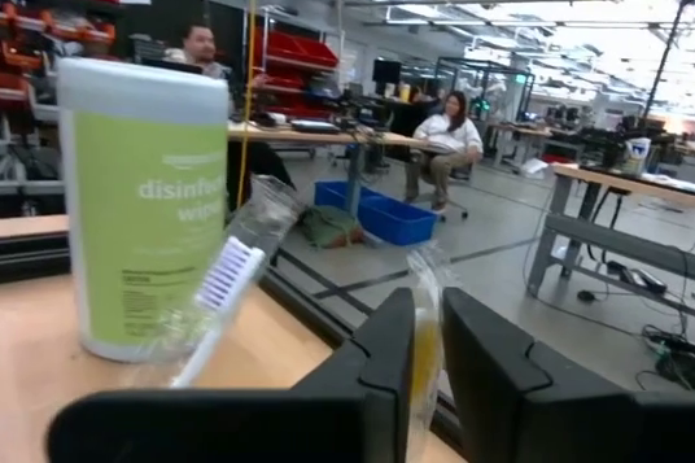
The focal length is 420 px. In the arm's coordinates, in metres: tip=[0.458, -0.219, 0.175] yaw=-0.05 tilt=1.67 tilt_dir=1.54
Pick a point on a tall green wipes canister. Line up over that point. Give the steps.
Tall green wipes canister: at (144, 205)
Spot straight below the gripper: below the picture
Offset right in the picture ≈ -0.171 m
Offset up in the picture ≈ 0.173 m
Picture right, in the arm's axes = (cos(yaw), sin(yaw)) = (cos(-0.05), sin(-0.05)) = (0.999, -0.050)
Picture up, in the arm's axes = (-sin(yaw), cos(yaw)) = (0.050, 0.999)
Move = offset right × picture right + offset up × picture up = -0.171 × (0.999, -0.050) + 0.173 × (0.050, 0.999) = (-0.162, 0.181) m
Goal = tip + move = (0.458, -0.219) + (-0.162, 0.181) = (0.296, -0.038) m
Length of the move = √((-0.162)² + 0.181²) = 0.243 m
Lined up before the move (within 0.02 m)? 0.243 ≥ 0.02, so no
